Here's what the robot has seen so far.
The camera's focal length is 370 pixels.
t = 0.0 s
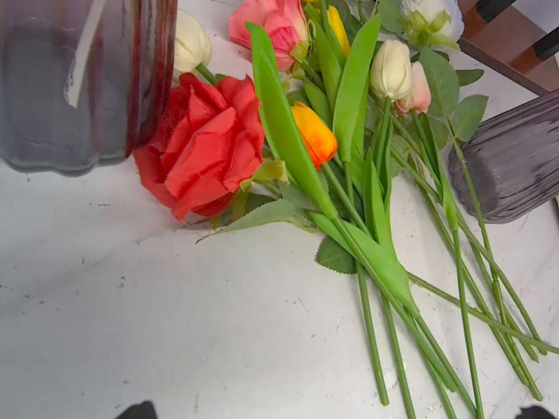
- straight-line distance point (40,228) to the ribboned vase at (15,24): 97 millimetres
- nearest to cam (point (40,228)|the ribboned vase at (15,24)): the ribboned vase at (15,24)
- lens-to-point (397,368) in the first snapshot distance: 255 millimetres
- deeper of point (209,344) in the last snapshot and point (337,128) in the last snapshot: point (337,128) in the last snapshot
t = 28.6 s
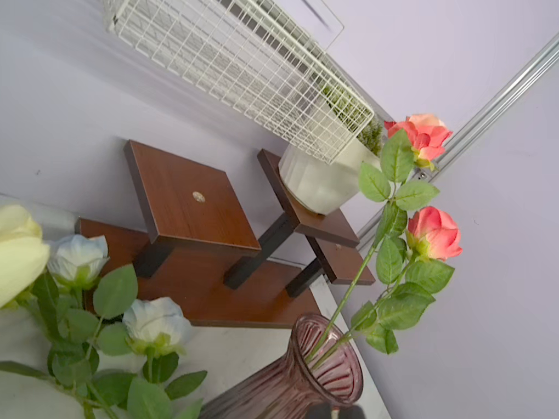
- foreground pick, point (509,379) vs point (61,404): point (61,404)
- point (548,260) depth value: 612 millimetres
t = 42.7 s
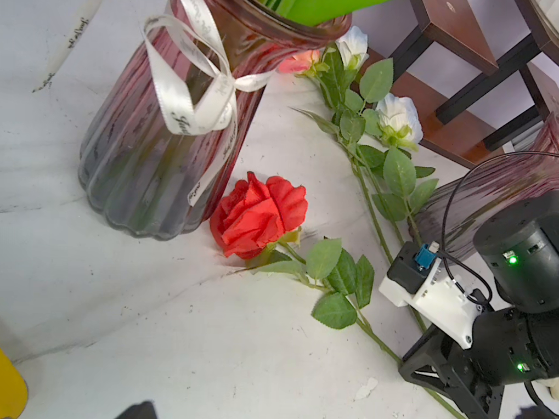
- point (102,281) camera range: 290 millimetres
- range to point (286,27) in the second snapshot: 494 millimetres
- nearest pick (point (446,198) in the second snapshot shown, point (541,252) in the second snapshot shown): point (541,252) in the second snapshot shown
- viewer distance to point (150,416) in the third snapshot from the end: 94 millimetres
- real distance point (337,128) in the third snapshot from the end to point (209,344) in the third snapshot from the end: 162 millimetres
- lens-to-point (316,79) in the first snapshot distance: 297 millimetres
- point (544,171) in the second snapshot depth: 653 millimetres
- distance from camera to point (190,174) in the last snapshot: 252 millimetres
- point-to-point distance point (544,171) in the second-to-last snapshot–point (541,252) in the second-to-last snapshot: 152 millimetres
